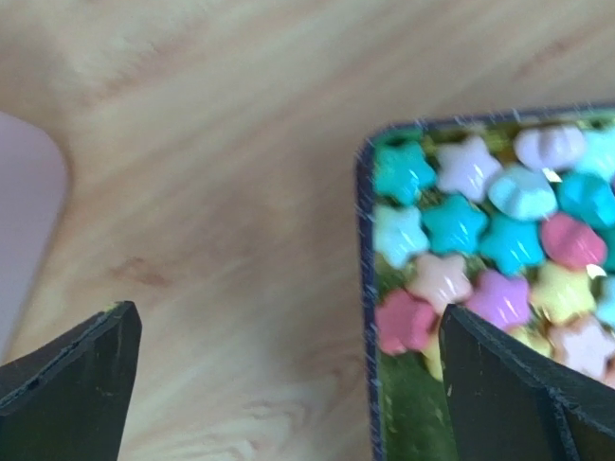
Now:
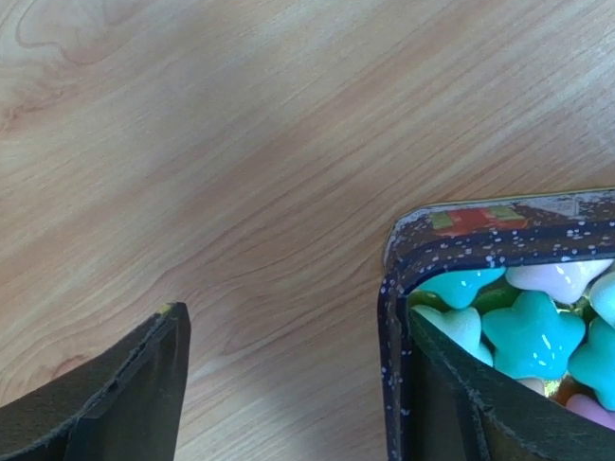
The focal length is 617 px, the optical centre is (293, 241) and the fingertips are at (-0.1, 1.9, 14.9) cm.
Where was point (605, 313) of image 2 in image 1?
[497, 202]
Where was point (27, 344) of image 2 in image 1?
[99, 249]
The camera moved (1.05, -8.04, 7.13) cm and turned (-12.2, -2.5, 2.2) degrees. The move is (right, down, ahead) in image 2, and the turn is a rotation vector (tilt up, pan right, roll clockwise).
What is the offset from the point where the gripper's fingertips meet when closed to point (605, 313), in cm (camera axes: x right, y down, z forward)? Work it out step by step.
Match in image 1: (497, 202)
Lens distortion: small
Without the rotation = (497, 202) rotated by (12.2, 2.5, -2.2) degrees = (532, 56)
Disparity in y = 56 - 313 = -257 px
Pixels from centre = 56 - 241 = -185 px
Depth = (focal length * move down - pixels from centre * move ahead) / disparity = (617 * (-8.04) - (-185) * 7.13) / (-257) = (-4960.68 - (-1319.05)) / (-257) = -3641.63 / (-257) = 14.2 cm
Right of the camera = (x - centre x) * depth / focal length = (605 - 293) * 14.2 / 617 = 7.2 cm
Down from the camera = (y - centre y) * depth / focal length = (313 - 241) * 14.2 / 617 = 1.7 cm
Offset = (right, down, depth) - fingertips = (7.2, 1.7, 14.2) - (-0.1, 1.9, 14.9) = (7.3, -0.2, -0.7) cm
If I closed now, would that point be between the fingertips? no
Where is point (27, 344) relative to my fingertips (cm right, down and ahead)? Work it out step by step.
Match in image 1: (99, 249)
Lens distortion: small
Without the rotation = (99, 249) rotated by (12.2, 2.5, -2.2) degrees = (123, 124)
Disparity in y = 124 - 344 = -220 px
Pixels from centre = 124 - 241 = -117 px
Depth = (focal length * move down - pixels from centre * move ahead) / disparity = (617 * (-8.04) - (-117) * 7.13) / (-220) = (-4960.68 - (-834.21)) / (-220) = -4126.47 / (-220) = 18.8 cm
Right of the camera = (x - centre x) * depth / focal length = (27 - 293) * 18.8 / 617 = -8.1 cm
Down from the camera = (y - centre y) * depth / focal length = (344 - 241) * 18.8 / 617 = 3.1 cm
Offset = (right, down, depth) - fingertips = (-8.1, 3.1, 18.8) - (-0.1, 1.9, 14.9) = (-8.0, 1.2, 3.9) cm
If I closed now, would that point be between the fingertips? no
